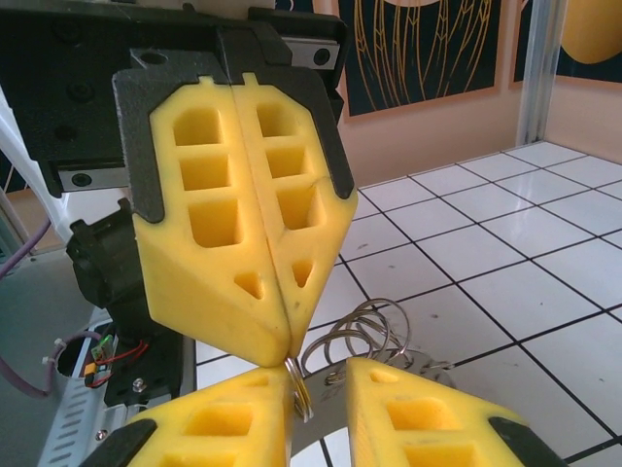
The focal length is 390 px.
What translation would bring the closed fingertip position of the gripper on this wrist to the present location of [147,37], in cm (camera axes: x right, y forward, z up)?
(-4.6, 0.9, 8.8)

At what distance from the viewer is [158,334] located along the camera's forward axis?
418mm

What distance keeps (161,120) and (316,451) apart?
288 millimetres

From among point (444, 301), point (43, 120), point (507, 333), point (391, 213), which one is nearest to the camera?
point (43, 120)

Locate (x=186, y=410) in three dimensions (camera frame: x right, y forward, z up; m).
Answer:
(-0.022, 0.067, -0.030)

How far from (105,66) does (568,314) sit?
0.43 m

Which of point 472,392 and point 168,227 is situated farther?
point 472,392

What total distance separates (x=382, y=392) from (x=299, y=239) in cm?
3.6

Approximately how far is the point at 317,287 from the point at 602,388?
0.34m

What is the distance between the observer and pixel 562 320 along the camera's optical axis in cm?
37.0

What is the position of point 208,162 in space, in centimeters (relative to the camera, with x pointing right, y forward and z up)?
(-2.3, 8.6, 1.7)

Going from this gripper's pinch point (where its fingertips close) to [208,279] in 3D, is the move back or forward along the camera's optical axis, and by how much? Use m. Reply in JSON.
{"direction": "back", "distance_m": 0.017}

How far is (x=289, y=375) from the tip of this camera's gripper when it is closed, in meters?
0.01

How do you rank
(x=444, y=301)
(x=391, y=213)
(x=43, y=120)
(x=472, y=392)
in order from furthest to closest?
(x=391, y=213)
(x=444, y=301)
(x=472, y=392)
(x=43, y=120)

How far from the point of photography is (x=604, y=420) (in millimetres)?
284

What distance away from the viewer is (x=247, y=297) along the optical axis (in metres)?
0.08

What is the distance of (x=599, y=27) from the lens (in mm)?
643

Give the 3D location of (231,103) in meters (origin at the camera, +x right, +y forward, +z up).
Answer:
(-0.019, 0.094, 0.033)

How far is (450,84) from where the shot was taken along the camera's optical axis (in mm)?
735

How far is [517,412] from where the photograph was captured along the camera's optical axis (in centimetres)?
30.0

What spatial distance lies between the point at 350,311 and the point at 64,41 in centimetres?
36.9

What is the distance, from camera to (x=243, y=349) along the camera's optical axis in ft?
0.28

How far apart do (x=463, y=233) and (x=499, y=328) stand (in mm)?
179

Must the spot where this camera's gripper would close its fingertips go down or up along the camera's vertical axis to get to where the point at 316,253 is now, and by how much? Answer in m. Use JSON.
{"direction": "up", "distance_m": 0.031}

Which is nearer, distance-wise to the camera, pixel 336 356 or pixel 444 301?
pixel 336 356

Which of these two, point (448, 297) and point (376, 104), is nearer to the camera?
point (448, 297)

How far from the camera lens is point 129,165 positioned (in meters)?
0.08
